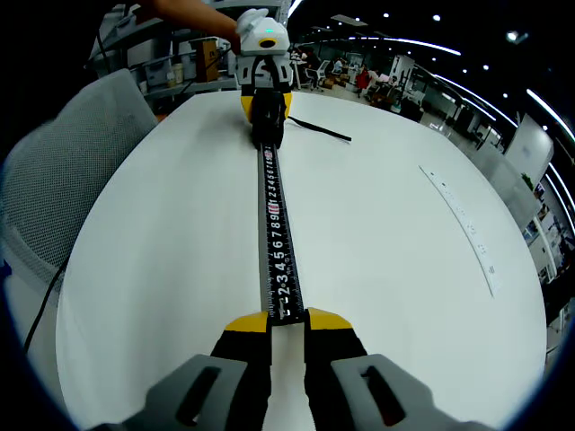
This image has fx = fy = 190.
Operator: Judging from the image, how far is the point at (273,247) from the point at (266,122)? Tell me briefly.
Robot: Approximately 182 mm.
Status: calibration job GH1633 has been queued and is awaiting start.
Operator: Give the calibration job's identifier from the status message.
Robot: GH1633
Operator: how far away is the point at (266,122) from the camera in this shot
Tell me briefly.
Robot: Approximately 236 mm.
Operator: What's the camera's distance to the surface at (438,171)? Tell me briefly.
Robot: Close to 354 mm.
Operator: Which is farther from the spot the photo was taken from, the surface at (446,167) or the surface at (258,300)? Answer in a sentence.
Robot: My answer is the surface at (446,167).
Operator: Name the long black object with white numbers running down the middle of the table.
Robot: A measuring tape or ruler
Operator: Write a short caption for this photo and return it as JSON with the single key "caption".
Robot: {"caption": "Two grippers with yellow-tipped fingers at opposite ends of a black measuring strip on a white table"}
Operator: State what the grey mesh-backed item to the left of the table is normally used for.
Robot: Sitting on
